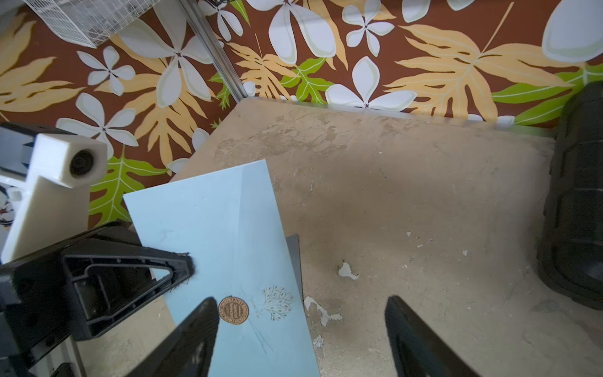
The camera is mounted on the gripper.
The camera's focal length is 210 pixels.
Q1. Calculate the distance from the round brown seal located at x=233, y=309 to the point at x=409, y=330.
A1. I get 145 millimetres.

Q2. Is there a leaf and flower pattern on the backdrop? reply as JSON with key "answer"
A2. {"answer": "yes"}

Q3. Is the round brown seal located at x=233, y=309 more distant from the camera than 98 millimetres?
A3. Yes

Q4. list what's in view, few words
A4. light blue panel, black gripper, floral fabric, worn tan surface, black ribbed object, white wire rack

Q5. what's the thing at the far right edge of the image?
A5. It's a black object with a ribbed, rounded body, partly cut off by the frame.

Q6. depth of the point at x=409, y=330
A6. I'd estimate 75 millimetres.

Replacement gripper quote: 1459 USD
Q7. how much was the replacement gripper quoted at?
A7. 1459 USD

